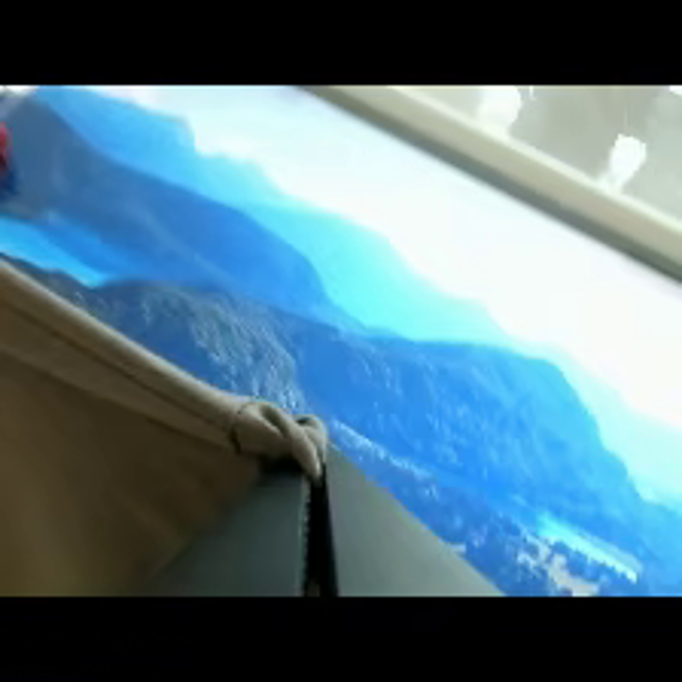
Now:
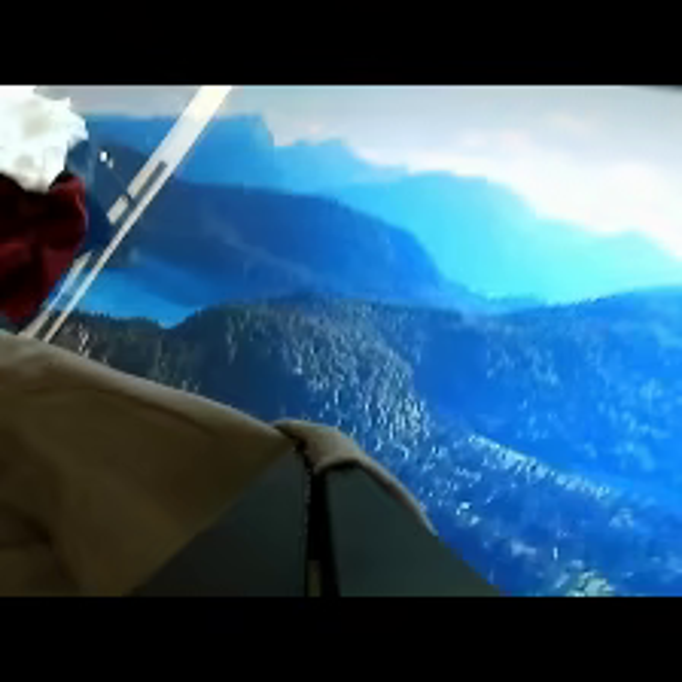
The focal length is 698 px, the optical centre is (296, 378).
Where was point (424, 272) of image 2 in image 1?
[312, 291]
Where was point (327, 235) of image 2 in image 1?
[236, 241]
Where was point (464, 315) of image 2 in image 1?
[340, 330]
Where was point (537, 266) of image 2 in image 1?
[394, 307]
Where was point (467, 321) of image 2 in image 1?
[341, 335]
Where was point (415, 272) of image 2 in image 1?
[305, 289]
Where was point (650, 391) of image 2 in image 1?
[460, 412]
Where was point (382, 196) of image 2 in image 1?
[282, 222]
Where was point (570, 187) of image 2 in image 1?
[421, 255]
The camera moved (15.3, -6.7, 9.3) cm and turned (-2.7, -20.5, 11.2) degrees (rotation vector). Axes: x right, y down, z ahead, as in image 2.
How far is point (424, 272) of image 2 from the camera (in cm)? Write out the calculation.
Match in image 1: (312, 291)
Lens distortion: small
Without the rotation = (312, 291) rotated by (2.7, 20.5, -11.2) degrees = (552, 222)
Disparity in x = 552 - 424 = 128 px
Pixels from centre = 552 - 296 = 256 px
Depth = (focal length · move right - pixels from centre · move ahead) / disparity = (698 · 15.3 - 256 · 9.3) / 128 = (10679.4 - 2380.8) / 128 = 8298.6 / 128 = 64.8 cm
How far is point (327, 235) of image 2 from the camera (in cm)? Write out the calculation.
Match in image 1: (236, 241)
Lens distortion: small
Without the rotation = (236, 241) rotated by (2.7, 20.5, -11.2) degrees = (459, 192)
Disparity in x = 459 - 327 = 132 px
Pixels from centre = 459 - 296 = 163 px
Depth = (focal length · move right - pixels from centre · move ahead) / disparity = (698 · 15.3 - 163 · 9.3) / 132 = (10679.4 - 1515.9) / 132 = 9163.5 / 132 = 69.4 cm
